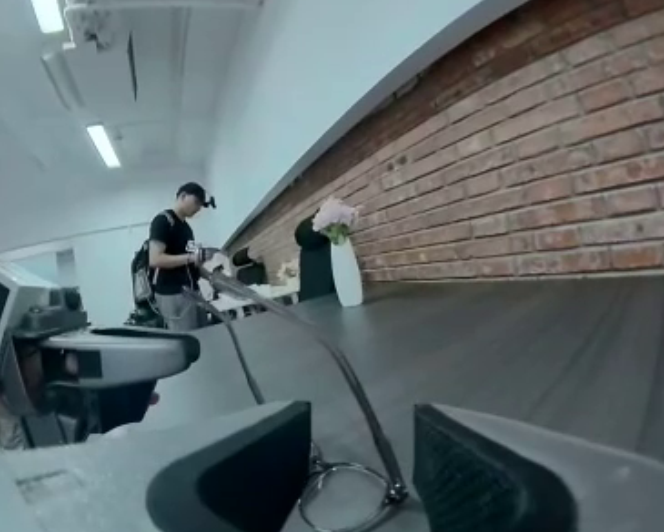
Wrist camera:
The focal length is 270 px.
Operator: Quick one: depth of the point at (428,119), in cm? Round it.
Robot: Depth: 81 centimetres.
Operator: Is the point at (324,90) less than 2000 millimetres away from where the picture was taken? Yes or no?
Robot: yes
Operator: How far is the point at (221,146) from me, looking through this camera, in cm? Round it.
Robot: It's 314 centimetres away.
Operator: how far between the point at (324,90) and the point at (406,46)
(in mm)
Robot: It's about 486 millimetres.
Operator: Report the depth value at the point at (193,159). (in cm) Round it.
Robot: I'd estimate 455 centimetres.
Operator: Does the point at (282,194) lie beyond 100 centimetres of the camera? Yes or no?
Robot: yes
